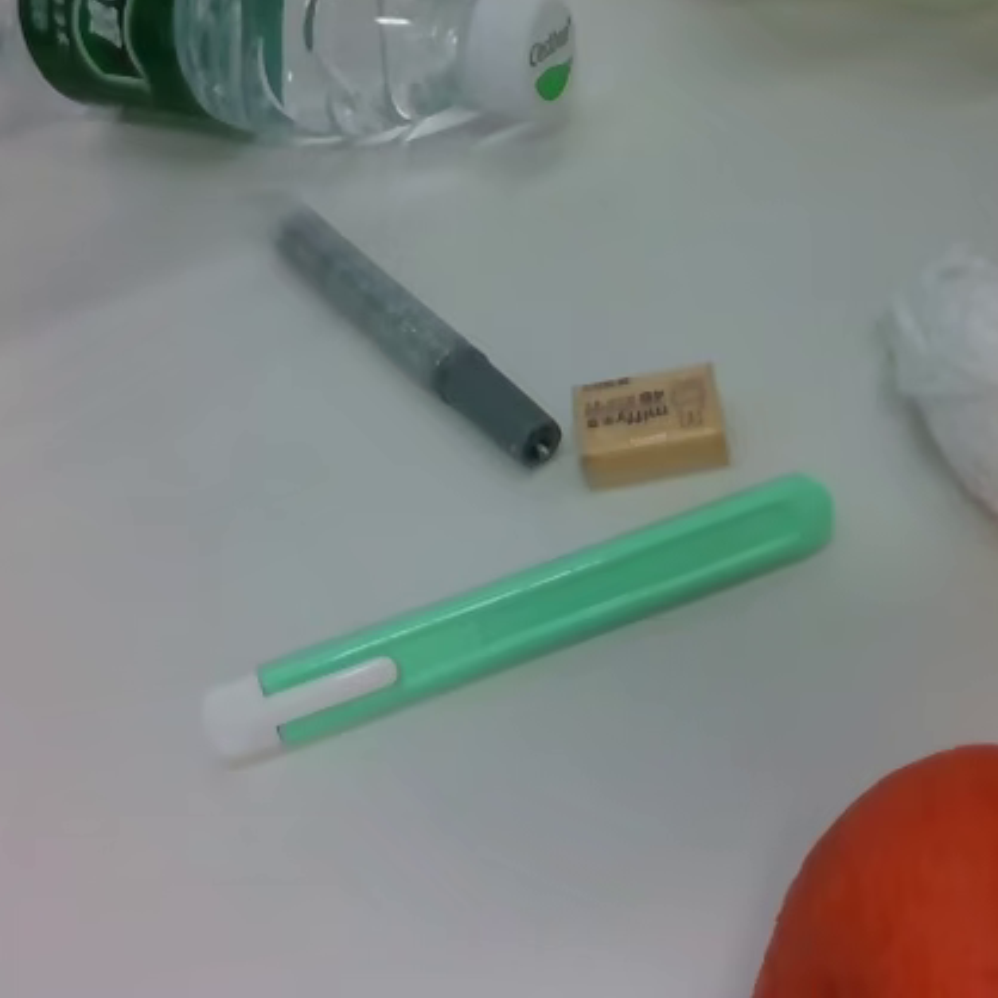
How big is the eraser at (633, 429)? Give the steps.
Real size ≈ 3.1 cm
Edge pixels: (579, 440), (722, 412)
Size in pixels = √((722 − 579)² + (440 − 412)²) = 146 px
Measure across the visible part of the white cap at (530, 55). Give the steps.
Real size ≈ 2.9 cm
Edge pixels: (463, 44), (571, 62)
Size in pixels = √((571 − 463)² + (62 − 44)²) = 109 px
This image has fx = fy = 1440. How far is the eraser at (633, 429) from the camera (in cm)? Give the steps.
Distance = focal length × real size ÷ size in pixels = 1440 × 3.1 ÷ 146 = 30.6 cm
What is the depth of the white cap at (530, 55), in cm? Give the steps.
Distance = focal length × real size ÷ size in pixels = 1440 × 2.9 ÷ 109 = 38.3 cm
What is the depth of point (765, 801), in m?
0.256
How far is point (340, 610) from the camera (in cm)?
29.7
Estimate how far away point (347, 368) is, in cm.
34.7
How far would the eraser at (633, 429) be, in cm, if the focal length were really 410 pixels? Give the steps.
Distance = focal length × real size ÷ size in pixels = 410 × 3.1 ÷ 146 = 8.7 cm
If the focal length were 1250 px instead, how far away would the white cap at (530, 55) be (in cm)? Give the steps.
Distance = focal length × real size ÷ size in pixels = 1250 × 2.9 ÷ 109 = 33.3 cm
